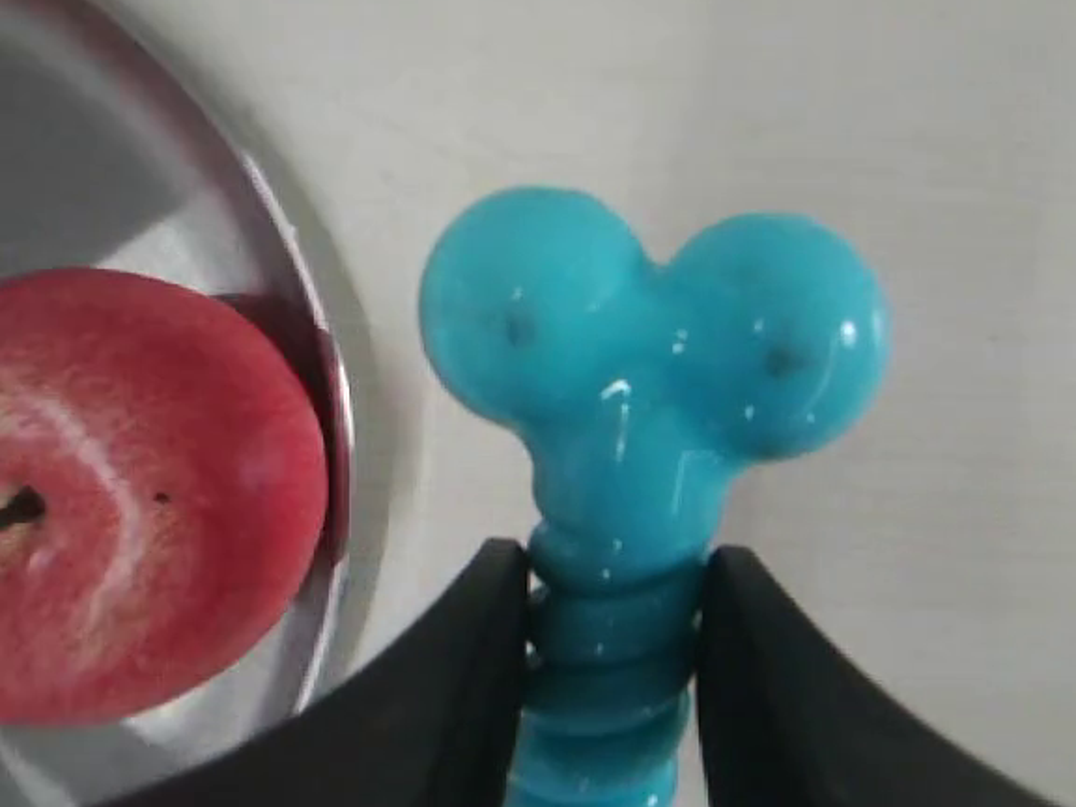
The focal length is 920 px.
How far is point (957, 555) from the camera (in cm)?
21.7
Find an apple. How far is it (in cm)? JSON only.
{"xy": [163, 466], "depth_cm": 14.2}
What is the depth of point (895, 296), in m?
0.215
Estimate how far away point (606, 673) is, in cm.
11.2
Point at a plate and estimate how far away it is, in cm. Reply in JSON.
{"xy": [122, 176], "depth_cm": 20.1}
